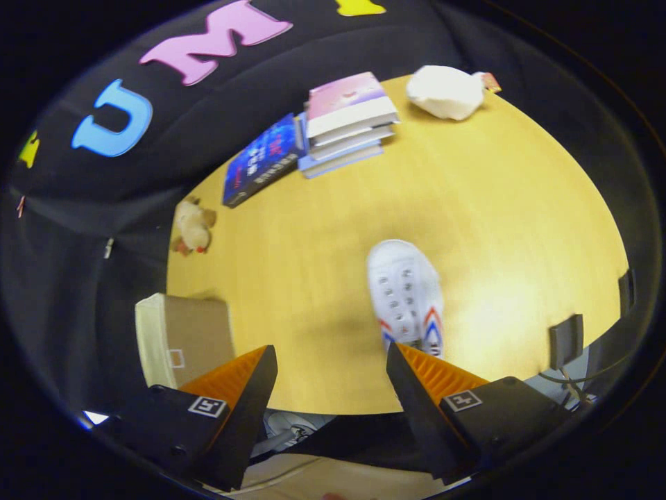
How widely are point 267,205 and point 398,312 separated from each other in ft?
1.255

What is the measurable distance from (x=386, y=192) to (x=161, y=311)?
1.464ft

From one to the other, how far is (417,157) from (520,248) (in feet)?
0.768

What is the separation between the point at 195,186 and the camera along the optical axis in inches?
31.87

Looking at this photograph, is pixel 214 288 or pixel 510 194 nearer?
pixel 510 194

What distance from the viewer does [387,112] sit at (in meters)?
0.291

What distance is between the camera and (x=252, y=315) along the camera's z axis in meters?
0.412

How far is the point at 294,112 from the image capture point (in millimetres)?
591

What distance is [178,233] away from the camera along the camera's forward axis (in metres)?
0.716

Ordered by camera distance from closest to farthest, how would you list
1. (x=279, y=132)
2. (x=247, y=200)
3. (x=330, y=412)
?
(x=330, y=412) → (x=279, y=132) → (x=247, y=200)

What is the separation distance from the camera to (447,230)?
0.282m

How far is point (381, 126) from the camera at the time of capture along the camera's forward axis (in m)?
0.324

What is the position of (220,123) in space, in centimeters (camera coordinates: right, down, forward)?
(-35.5, -47.1, 55.6)

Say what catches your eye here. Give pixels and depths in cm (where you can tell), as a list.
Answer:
- crumpled white bag (445, 92)
- small plush toy (193, 226): 55.0 cm
- tan cardboard storage box (186, 337): 32.1 cm
- dark blue book (263, 161): 44.8 cm
- white sneaker (405, 295): 24.3 cm
- round yellow wooden table (506, 208): 24.5 cm

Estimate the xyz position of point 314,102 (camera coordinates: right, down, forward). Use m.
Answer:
(-0.039, -0.369, 0.395)

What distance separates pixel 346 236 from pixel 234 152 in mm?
637

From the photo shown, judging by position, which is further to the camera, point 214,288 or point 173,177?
point 173,177

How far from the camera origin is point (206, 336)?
1.186 feet
